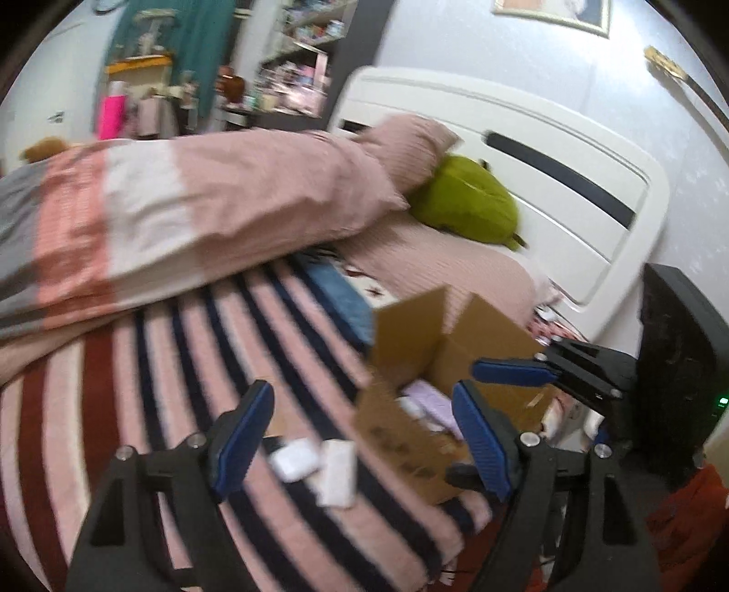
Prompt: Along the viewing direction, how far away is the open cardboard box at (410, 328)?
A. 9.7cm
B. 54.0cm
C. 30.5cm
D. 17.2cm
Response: C

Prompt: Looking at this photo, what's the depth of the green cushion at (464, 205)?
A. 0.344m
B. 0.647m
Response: B

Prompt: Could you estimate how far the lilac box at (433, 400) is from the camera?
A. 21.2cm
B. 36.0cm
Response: B

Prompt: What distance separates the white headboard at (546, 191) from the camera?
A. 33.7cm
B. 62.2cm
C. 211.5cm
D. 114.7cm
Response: B

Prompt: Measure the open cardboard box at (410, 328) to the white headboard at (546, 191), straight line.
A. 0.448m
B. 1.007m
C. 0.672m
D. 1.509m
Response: C

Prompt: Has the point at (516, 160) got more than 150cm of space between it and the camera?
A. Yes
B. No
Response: B

